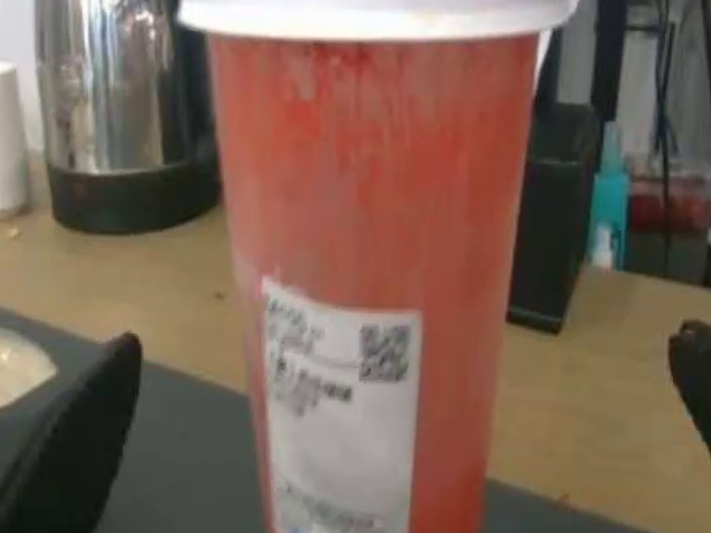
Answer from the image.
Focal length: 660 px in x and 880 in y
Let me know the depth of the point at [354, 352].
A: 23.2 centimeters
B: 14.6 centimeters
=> B
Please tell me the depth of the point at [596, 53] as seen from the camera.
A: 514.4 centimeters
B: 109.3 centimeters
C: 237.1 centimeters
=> B
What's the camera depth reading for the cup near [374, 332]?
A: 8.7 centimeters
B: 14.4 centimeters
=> B
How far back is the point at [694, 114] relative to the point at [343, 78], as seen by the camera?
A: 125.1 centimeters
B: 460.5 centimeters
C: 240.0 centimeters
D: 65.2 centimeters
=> C
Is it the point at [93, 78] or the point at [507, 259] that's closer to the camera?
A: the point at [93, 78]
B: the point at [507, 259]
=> B
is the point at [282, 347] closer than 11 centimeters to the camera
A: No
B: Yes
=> A
